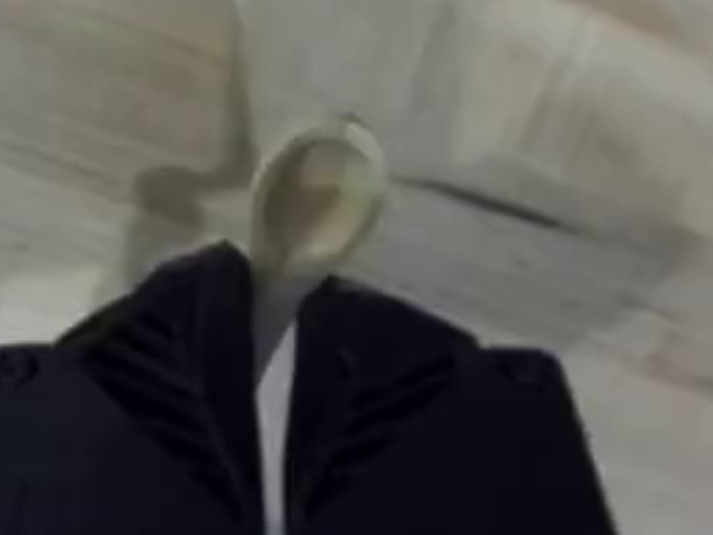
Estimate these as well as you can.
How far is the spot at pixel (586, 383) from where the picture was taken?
0.317 metres

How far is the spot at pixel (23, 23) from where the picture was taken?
0.241 metres

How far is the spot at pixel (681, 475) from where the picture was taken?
0.337 metres

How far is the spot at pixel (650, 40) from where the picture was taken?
0.281 metres

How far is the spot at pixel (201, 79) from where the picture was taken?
0.256 metres

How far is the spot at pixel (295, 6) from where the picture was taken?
0.255 metres

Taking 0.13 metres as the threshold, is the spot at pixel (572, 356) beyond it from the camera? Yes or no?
yes

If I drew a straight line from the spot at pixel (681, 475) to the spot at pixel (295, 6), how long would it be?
0.195 metres

